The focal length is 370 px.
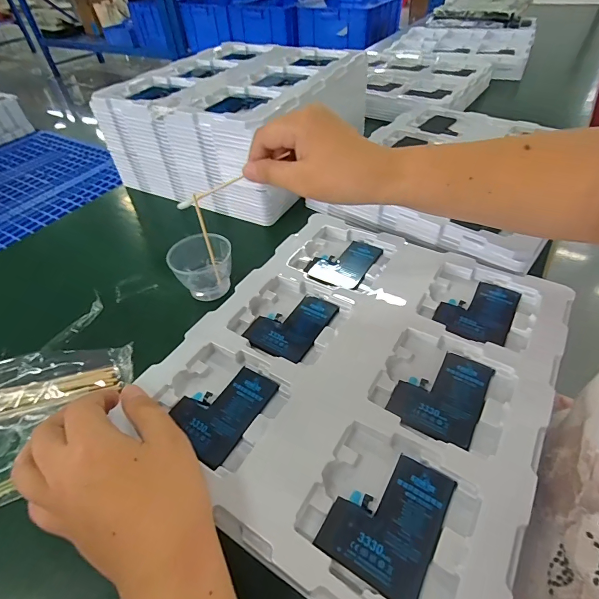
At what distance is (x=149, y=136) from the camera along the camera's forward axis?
0.491 m

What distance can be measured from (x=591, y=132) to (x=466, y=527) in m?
0.290

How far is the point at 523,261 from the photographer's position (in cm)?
36.1

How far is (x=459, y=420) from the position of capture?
0.268 m

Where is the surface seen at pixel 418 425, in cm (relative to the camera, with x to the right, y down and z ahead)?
(8.6, 9.2, 26.9)

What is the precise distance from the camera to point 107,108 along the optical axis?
49.4cm

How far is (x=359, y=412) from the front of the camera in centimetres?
27.0

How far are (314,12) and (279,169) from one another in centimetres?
258.0

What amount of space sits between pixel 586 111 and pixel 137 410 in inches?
97.96

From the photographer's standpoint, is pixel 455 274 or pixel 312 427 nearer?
pixel 312 427

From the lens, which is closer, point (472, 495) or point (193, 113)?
point (472, 495)

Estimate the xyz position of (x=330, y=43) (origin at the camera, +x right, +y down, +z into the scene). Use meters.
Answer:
(0.190, -1.589, 2.303)

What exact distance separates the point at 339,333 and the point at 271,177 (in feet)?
0.472

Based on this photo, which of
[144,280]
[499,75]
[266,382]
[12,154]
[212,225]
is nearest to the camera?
[266,382]

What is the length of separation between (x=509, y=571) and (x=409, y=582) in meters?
0.054

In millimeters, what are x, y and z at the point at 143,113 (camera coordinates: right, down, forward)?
(-197, -236, 469)

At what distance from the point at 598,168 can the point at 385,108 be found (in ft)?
1.697

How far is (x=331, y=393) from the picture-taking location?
0.283 meters

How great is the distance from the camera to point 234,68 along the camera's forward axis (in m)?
0.579

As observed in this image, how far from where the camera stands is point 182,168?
19.65 inches

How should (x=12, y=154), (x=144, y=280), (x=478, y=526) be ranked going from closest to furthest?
(x=478, y=526) → (x=144, y=280) → (x=12, y=154)

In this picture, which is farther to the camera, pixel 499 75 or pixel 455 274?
pixel 499 75

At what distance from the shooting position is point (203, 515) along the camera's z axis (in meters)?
0.202
